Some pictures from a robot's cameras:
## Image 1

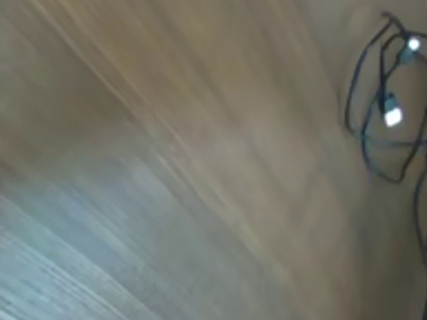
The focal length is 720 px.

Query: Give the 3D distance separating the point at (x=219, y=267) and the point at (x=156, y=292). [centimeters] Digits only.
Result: 7.3
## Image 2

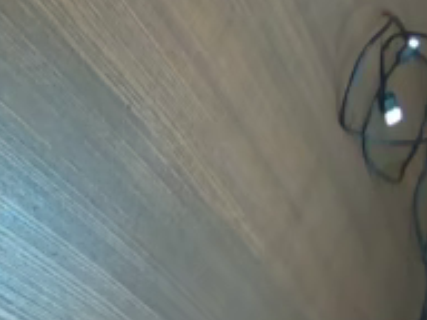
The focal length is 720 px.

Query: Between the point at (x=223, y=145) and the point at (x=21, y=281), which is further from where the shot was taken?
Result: point at (x=223, y=145)
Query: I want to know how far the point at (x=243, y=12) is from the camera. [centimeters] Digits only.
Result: 47.2
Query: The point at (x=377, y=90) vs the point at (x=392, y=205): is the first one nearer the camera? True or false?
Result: True
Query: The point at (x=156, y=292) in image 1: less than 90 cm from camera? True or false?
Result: True
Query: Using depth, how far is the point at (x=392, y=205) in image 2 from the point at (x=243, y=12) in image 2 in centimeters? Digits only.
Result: 40.1
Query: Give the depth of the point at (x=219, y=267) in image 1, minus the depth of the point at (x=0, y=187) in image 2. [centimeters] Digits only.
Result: 20.3
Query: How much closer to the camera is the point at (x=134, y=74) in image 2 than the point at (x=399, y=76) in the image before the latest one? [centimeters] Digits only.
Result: 34.9
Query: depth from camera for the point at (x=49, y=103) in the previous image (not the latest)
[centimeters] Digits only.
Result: 33.9
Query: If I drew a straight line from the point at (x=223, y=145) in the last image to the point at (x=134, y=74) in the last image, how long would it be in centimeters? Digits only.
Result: 11.7
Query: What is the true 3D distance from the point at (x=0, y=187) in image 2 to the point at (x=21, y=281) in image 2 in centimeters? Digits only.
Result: 5.6
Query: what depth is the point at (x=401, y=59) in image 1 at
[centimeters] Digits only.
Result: 73.3
